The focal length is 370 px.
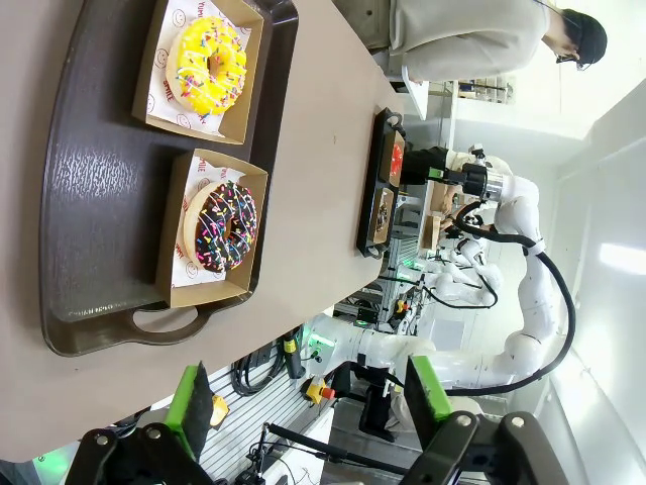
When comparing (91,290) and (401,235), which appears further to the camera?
(401,235)

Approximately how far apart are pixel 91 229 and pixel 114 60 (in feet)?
0.46

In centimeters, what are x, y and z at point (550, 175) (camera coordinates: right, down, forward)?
(312.5, -99.4, 413.4)

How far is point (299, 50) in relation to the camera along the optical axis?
504 mm

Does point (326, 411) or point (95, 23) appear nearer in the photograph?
point (95, 23)

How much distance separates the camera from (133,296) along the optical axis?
0.31 meters

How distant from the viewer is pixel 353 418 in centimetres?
378.9

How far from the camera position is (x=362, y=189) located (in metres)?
0.91

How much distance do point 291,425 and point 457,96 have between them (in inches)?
161.95

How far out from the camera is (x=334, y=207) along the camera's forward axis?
2.480ft

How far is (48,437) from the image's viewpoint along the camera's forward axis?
22.3 cm

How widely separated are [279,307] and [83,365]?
0.37 meters

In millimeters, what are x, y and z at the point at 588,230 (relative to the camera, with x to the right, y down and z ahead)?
(3050, -213, 3305)

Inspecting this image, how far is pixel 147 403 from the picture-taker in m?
0.34

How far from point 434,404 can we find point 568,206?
16.500 feet

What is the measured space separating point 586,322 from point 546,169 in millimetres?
2175

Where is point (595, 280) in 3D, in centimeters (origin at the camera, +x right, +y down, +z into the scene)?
(285.3, 31.2, 298.3)

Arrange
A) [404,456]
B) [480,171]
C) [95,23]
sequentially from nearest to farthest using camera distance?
[95,23] → [480,171] → [404,456]

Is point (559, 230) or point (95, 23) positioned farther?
point (559, 230)

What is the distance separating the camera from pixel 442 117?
3.81 metres

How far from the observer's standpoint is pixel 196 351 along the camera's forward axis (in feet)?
1.35

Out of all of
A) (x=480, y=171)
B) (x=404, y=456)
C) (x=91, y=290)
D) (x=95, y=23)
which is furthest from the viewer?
(x=404, y=456)

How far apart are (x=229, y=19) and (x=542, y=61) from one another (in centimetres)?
489.9
